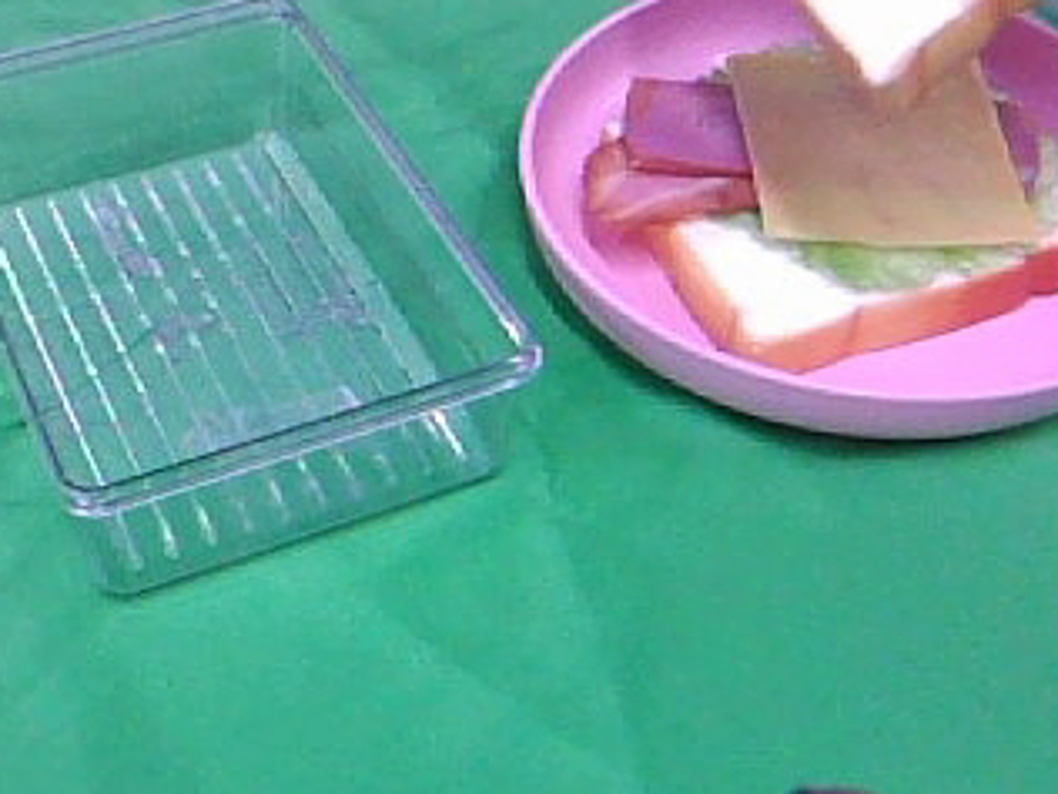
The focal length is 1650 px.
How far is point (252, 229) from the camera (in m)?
0.55
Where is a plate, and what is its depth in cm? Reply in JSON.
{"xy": [1012, 370], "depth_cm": 49.5}
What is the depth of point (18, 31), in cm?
61.9
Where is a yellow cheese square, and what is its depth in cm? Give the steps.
Position in the image: (848, 169)
Edge pixels: (748, 145), (1006, 145)
Apparent size = 1006 − 748 = 258 px
Actual size ≈ 8.0 cm
Distance = focal length × actual size ÷ apparent size = 1650 × 8.0 ÷ 258 = 51.2 cm
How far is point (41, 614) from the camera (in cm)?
44.4
